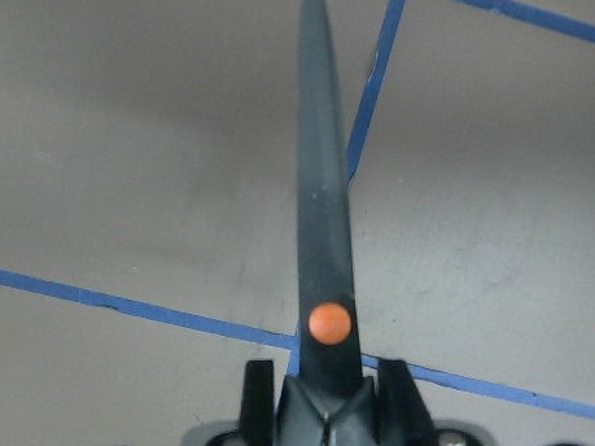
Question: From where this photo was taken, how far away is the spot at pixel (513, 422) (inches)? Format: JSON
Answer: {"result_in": 16.5}

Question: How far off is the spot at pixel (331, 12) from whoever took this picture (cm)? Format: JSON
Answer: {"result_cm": 36.4}

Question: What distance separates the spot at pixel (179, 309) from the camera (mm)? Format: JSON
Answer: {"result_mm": 388}

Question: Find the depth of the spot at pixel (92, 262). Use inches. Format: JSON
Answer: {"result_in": 14.9}

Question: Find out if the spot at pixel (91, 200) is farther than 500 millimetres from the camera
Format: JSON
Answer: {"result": false}

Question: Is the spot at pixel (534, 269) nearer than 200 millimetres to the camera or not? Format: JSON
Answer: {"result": false}

